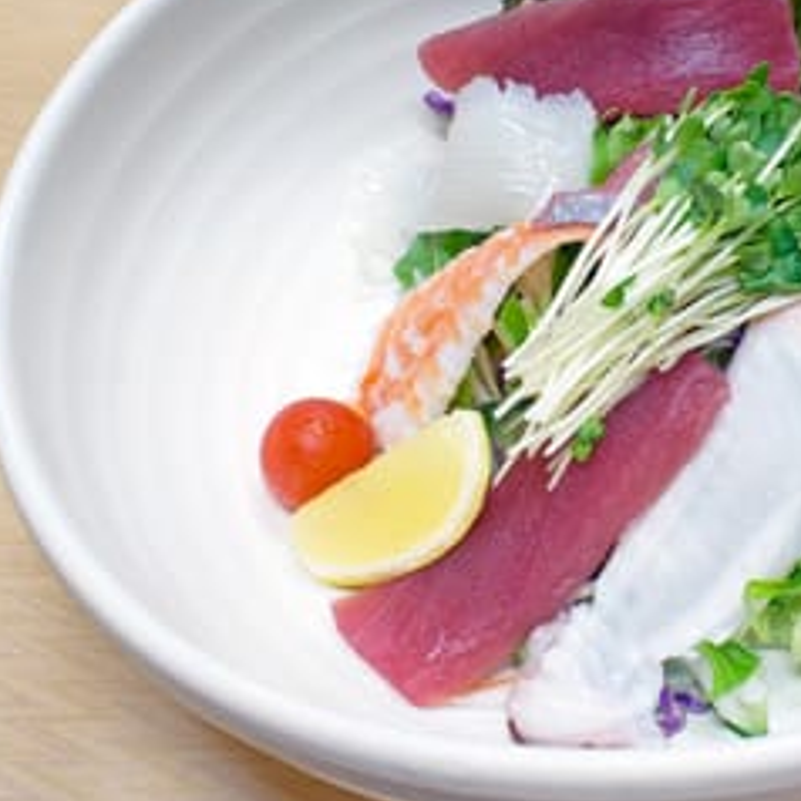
pixel 284,213 distance from the shrimp located at 449,328 (inches): 2.3
measured depth of the red tuna slice located at 530,546 (inches): 16.8
distance the white ceramic bowl located at 274,311 to the red tuna slice located at 530,546 (inches): 3.2
the white ceramic bowl located at 274,311 camera distance (inches): 18.9
sensor-to-cherry tomato located at 314,449 distance (inches): 17.5
Euclidean the lemon wedge located at 398,506–pixel 25,193 (inches): 3.2
the white fish slice located at 711,533 camera depth (inches): 16.8
straight-line distance the cherry tomato located at 314,449 to the white fish slice located at 711,533 (inches): 2.8
